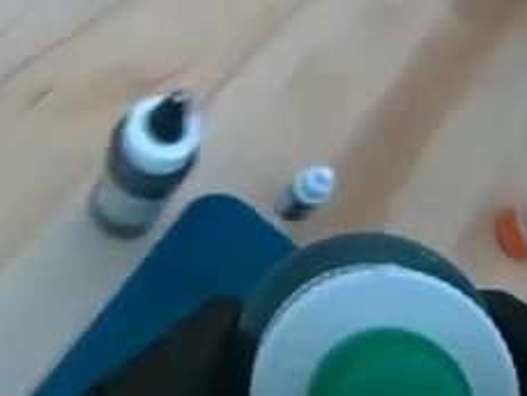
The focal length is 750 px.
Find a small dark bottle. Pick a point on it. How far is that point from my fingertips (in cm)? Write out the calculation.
Where the fingertips would meet: pixel (366, 331), depth: about 11.0 cm
Small dark bottle: pixel (157, 132), depth: about 28.1 cm
Forward = object depth - fingertip depth = 28.1 - 11.0 = 17.1 cm
Right of the fingertips: about -6.3 cm
Down from the fingertips: about -4.5 cm
Total distance = sqrt(forward^2 + right^2 + down^2) = sqrt(17.1^2 + (-6.3)^2 + (-4.5)^2) = 18.8 cm
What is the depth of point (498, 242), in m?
0.44
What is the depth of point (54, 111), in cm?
36.9
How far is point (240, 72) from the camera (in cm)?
41.6
